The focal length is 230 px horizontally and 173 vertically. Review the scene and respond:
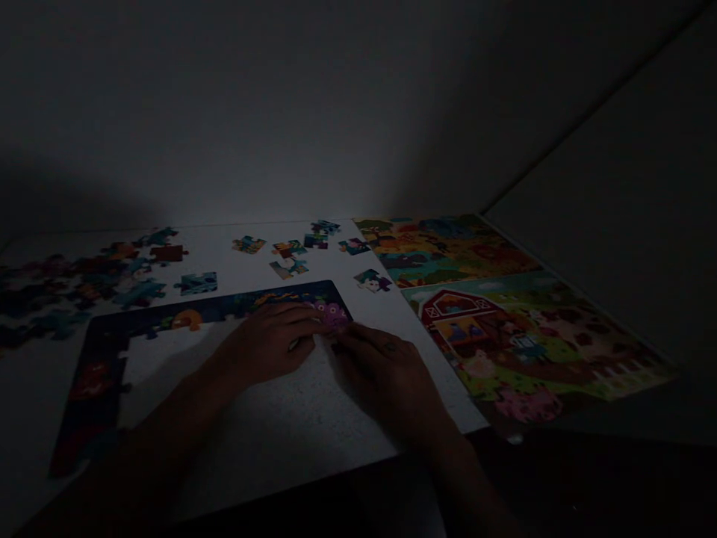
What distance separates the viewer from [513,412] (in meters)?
0.289

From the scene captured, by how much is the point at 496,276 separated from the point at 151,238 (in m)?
0.604

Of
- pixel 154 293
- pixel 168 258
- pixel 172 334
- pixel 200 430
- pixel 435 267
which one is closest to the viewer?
pixel 200 430

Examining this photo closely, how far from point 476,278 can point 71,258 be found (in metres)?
0.652

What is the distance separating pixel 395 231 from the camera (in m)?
0.499

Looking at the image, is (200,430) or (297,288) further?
(297,288)

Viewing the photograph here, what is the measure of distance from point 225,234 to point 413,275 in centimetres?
34.3

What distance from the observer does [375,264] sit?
41.1 centimetres

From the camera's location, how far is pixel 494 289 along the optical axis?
1.429ft

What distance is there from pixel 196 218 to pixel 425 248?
0.438 m

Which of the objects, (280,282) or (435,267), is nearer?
(280,282)

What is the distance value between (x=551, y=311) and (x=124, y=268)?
66.5 centimetres

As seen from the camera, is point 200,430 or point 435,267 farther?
point 435,267

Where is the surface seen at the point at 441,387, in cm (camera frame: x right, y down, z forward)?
(9.2, 18.1, 28.7)

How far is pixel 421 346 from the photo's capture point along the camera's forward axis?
31.8 centimetres

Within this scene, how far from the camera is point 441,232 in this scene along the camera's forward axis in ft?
1.751

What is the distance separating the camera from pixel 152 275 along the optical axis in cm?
29.2

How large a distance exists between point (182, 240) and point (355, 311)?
325 mm

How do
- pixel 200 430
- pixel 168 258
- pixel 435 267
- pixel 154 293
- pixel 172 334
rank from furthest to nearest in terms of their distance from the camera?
pixel 435 267
pixel 168 258
pixel 154 293
pixel 172 334
pixel 200 430

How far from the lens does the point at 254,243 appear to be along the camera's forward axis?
382mm

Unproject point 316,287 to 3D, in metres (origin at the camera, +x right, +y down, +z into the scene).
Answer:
(-0.064, 0.037, 0.346)

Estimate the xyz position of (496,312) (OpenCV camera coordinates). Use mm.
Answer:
(204, 87, 397)

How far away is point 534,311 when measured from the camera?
0.423 meters
